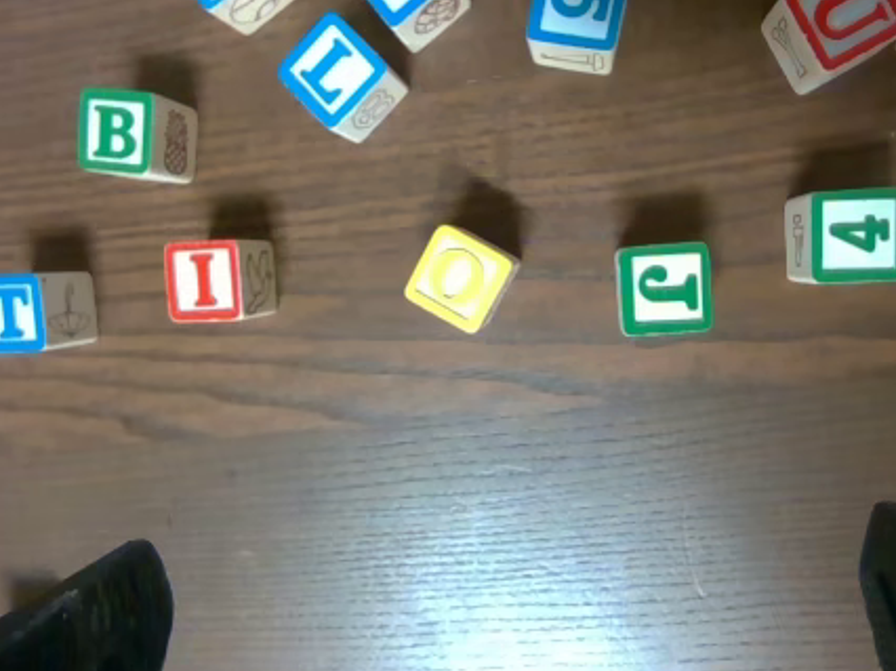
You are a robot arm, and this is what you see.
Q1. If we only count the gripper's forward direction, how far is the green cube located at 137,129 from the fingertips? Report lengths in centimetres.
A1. 18.5

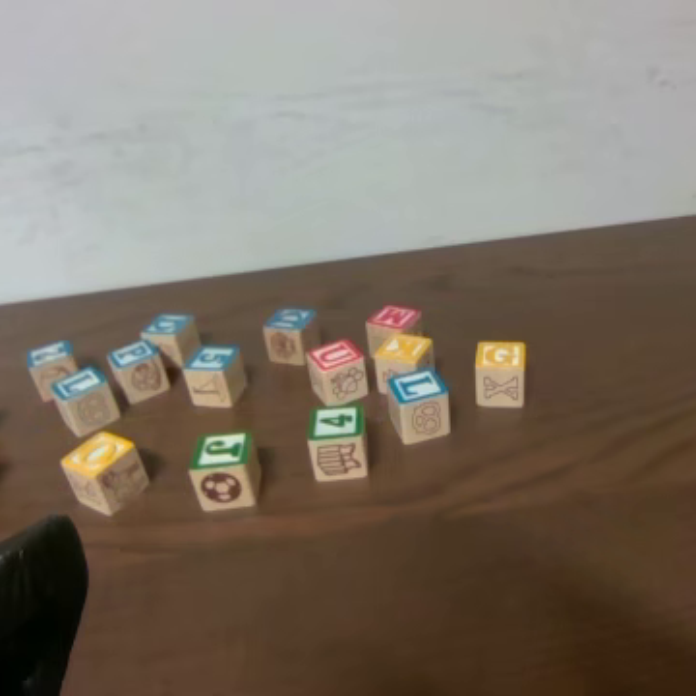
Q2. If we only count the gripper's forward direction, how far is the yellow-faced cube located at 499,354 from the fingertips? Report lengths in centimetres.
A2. 28.5

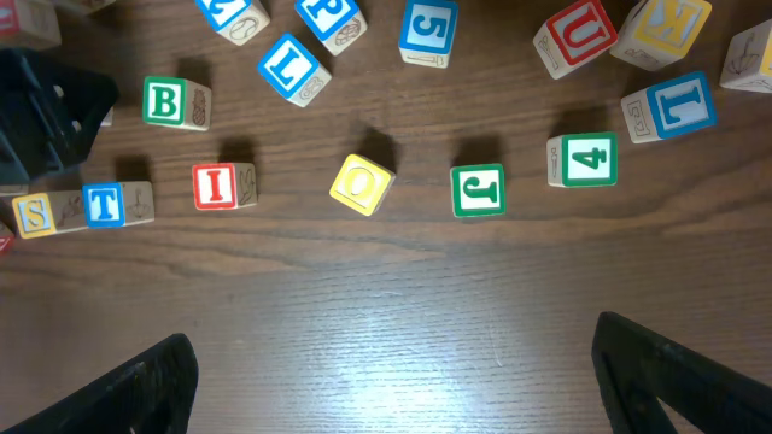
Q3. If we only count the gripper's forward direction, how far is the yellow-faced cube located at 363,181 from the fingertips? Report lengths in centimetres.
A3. 15.5

